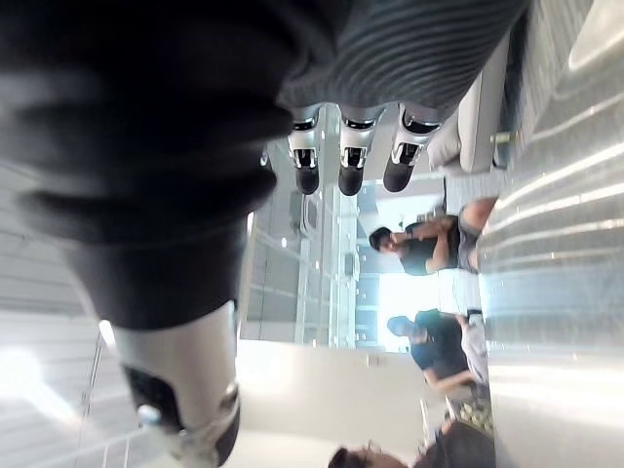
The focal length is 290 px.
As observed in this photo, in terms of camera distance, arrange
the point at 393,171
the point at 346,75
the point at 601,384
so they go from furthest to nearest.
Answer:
the point at 601,384, the point at 393,171, the point at 346,75

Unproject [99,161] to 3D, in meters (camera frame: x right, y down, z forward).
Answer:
(-0.032, -0.013, 0.047)

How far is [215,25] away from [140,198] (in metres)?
0.030

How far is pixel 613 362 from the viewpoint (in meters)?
0.229

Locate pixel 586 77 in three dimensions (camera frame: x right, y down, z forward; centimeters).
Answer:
(25.7, -15.3, 26.2)

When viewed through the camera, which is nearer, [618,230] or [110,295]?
[110,295]

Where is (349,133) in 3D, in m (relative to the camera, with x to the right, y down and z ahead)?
(0.023, -0.056, 0.147)

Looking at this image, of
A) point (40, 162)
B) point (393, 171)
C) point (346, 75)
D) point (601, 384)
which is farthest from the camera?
point (601, 384)

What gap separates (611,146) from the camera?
22.5 centimetres

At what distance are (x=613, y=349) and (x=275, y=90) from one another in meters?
0.324

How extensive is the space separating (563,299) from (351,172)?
0.972ft

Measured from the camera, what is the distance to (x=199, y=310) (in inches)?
2.63

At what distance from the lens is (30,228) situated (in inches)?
2.11

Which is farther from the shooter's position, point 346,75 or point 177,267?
point 346,75

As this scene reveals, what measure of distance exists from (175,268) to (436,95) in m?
0.091

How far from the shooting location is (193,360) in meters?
0.072

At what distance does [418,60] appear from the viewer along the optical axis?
0.078 metres

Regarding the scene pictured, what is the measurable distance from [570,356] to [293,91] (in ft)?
1.249

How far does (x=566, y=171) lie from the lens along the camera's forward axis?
0.977ft

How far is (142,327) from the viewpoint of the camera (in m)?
0.065

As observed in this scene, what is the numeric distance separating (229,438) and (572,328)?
13.96 inches

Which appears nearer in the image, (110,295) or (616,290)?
(110,295)

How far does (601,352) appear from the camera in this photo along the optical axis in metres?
0.246
